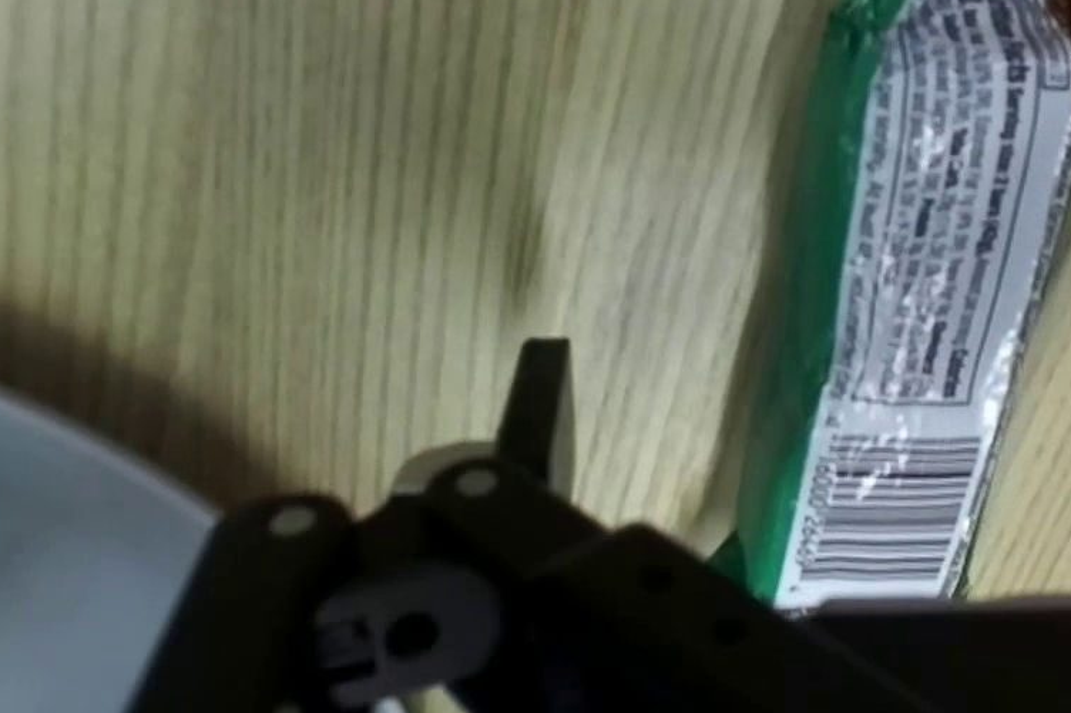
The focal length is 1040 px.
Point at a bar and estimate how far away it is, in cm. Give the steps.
Pixel: (947, 212)
Edge pixels: (786, 224), (1048, 270)
Size in pixels = √((1048 - 786)² + (270 - 224)²) = 266 px
Physical size ≈ 4.1 cm
Distance = focal length · physical size / size in pixels = 1040 · 4.1 / 266 = 16.0 cm
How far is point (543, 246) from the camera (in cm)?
18.3
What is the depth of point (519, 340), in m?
0.191
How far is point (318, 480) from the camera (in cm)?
20.0
